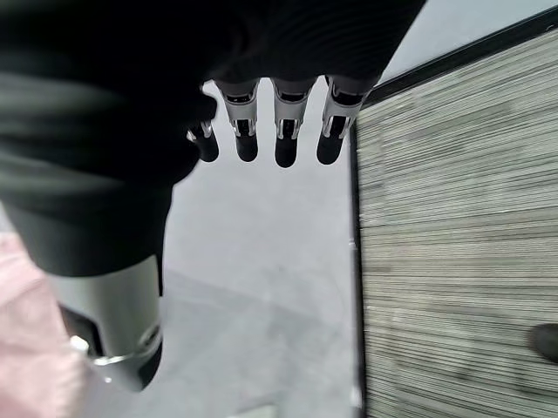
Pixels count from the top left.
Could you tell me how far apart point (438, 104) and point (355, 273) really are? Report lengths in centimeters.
Around 50.7 cm.

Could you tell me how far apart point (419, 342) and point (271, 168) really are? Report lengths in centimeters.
Around 51.8 cm.

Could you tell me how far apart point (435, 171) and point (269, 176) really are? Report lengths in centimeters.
Around 43.8 cm.

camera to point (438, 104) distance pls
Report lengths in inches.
29.1 in from the camera.

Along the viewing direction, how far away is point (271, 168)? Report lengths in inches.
Point (271, 168) sits about 23.3 in away.

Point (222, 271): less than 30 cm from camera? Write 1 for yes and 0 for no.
0

